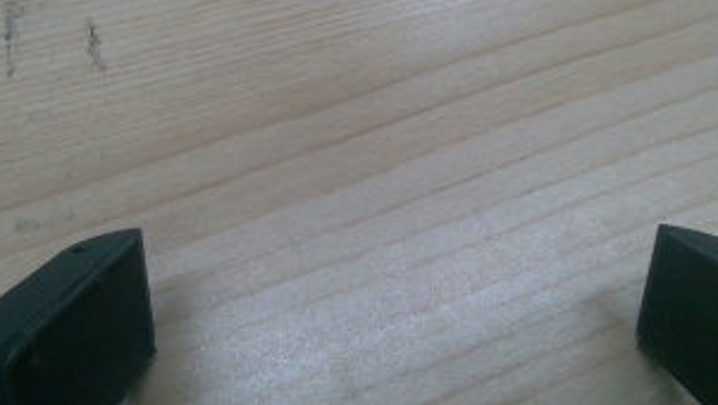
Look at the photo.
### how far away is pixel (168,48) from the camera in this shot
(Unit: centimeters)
13.1 centimeters

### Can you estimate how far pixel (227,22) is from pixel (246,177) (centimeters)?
4.8 centimeters

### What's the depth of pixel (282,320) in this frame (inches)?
4.0 inches

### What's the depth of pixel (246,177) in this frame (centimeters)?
11.5 centimeters

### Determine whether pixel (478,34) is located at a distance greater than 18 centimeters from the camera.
no

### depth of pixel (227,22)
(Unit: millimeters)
136 millimeters

